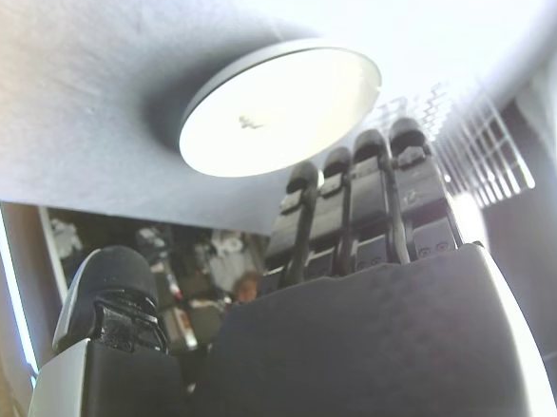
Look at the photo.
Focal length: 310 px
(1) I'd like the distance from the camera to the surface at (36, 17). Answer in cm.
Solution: 16.5 cm or so.
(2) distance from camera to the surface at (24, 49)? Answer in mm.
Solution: Estimated at 178 mm.
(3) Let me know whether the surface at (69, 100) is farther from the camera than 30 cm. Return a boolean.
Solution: False
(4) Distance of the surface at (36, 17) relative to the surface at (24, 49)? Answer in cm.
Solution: Estimated: 2.2 cm.
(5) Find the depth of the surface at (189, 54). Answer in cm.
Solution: That's 22.1 cm.
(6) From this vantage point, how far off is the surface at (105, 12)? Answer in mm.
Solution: Maybe 175 mm.
